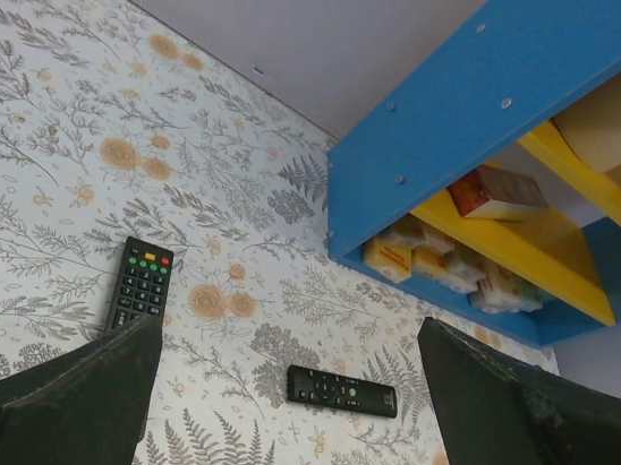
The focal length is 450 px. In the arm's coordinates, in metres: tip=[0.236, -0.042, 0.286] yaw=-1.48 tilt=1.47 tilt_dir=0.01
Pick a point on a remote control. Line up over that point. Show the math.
Remote control: pixel (315, 387)
Spot straight below the gripper: (79, 451)
Error right in the picture ≈ 0.214 m
Error up in the picture ≈ 0.086 m
Picture right, in the arm's axes = (cos(yaw), sin(yaw)) = (cos(-1.48), sin(-1.48)) = (0.091, -0.996)
Picture up, in the arm's axes = (-sin(yaw), cos(yaw)) = (0.996, 0.091)
Move = error right * picture right + error up * picture up = 0.214 * (0.091, -0.996) + 0.086 * (0.996, 0.091) = (0.105, -0.205) m
Target = tip + move = (0.236, -0.042) + (0.105, -0.205) = (0.341, -0.247) m
Length of the move = sqrt(0.105^2 + (-0.205)^2) = 0.230 m
Lined up before the move (within 0.02 m)? 0.230 >= 0.02, so no
